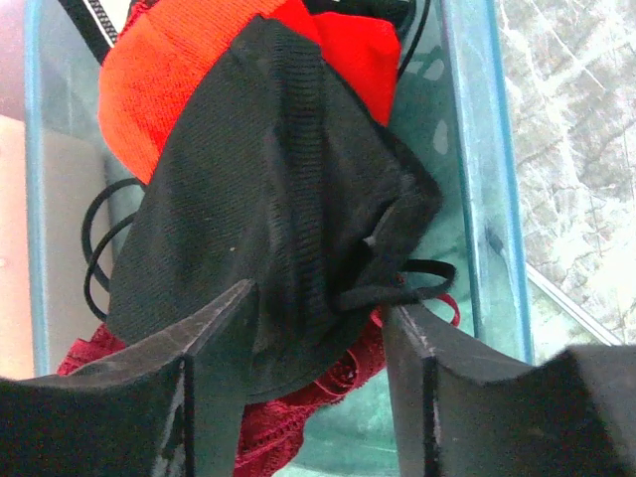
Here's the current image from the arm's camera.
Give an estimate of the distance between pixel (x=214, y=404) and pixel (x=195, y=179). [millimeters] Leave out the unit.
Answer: 88
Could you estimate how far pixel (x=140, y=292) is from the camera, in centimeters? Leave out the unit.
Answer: 17.2
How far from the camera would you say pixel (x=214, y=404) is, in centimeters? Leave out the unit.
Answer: 9.6
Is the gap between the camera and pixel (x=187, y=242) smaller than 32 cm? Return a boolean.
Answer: true
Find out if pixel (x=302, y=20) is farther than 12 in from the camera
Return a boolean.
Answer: false
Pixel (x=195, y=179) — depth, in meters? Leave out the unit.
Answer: 0.159
